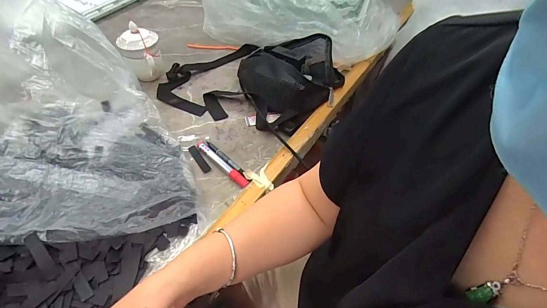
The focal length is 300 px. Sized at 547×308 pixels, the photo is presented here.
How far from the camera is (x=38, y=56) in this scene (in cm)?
58.0

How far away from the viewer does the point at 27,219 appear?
432mm

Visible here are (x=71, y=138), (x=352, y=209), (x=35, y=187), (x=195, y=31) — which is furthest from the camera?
(x=195, y=31)

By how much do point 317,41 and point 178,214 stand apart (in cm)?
50.8

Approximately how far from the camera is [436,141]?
0.220 meters

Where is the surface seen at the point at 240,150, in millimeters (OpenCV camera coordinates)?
(-63, -7, 581)

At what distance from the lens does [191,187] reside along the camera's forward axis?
487mm

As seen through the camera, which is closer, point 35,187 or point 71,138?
point 35,187

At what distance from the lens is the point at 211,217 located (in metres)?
0.473

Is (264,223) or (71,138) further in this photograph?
(71,138)

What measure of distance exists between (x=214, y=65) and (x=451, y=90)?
0.655 meters

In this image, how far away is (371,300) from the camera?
0.816 ft

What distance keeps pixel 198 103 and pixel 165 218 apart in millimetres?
313

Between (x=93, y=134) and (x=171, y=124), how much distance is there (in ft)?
0.471

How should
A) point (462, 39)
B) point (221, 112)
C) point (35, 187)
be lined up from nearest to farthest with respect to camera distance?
point (462, 39) → point (35, 187) → point (221, 112)

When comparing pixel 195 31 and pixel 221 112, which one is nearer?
pixel 221 112

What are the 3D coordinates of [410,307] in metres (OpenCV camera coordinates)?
(0.100, 0.111, 0.219)

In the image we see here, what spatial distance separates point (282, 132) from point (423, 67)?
388mm

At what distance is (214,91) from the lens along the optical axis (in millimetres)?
686

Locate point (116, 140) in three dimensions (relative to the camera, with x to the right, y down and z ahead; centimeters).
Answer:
(-27.8, -2.5, 53.4)

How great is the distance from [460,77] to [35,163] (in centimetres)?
60.9

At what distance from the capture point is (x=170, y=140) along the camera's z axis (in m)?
0.569

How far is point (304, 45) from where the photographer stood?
72.5 cm
